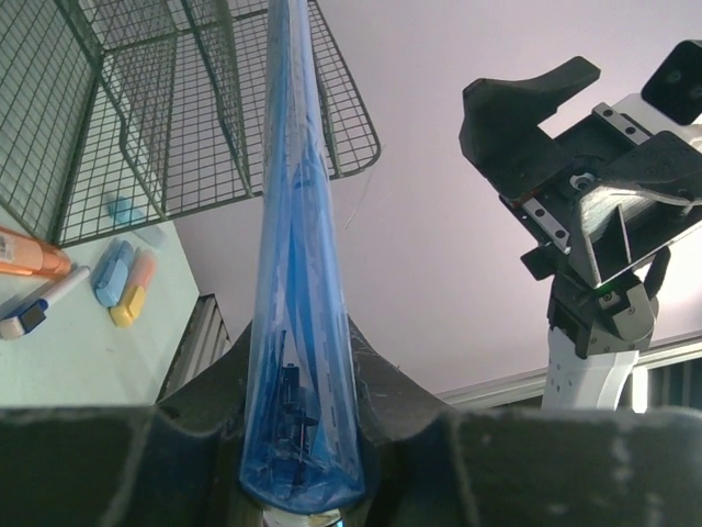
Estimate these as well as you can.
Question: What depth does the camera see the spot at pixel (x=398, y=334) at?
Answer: Its depth is about 80.2 centimetres.

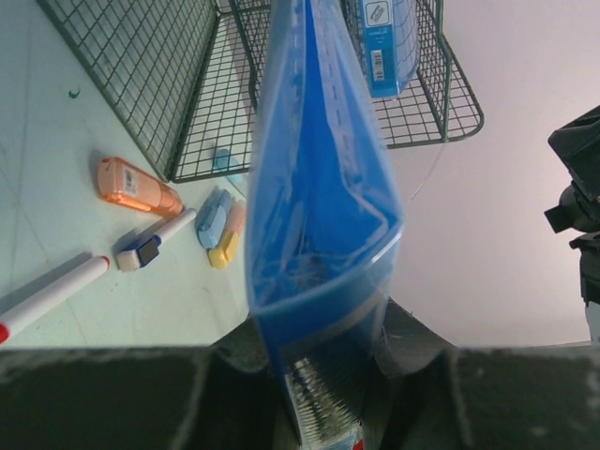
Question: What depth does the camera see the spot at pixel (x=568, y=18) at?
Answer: Its depth is about 53.8 centimetres.

